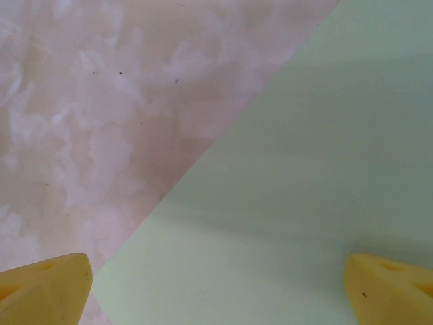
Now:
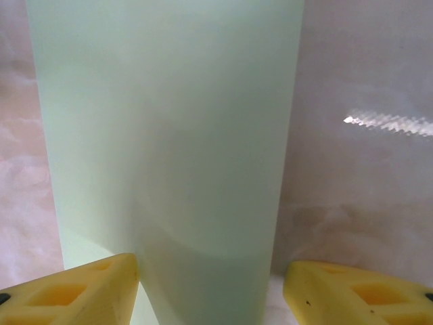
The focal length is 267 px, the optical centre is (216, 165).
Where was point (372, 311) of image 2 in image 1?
on the gripper
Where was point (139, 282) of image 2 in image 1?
moved
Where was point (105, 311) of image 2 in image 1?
on the gripper
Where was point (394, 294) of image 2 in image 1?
on the gripper
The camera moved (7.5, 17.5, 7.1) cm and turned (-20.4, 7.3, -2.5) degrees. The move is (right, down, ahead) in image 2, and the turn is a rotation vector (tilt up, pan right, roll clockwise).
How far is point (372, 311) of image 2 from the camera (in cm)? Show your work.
In image 1: it moves with the camera, so can't triangulate
Estimated depth ≈ 5.6 cm
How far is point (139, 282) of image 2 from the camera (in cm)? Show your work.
In image 1: it moved, so can't triangulate
Estimated depth ≈ 9.2 cm
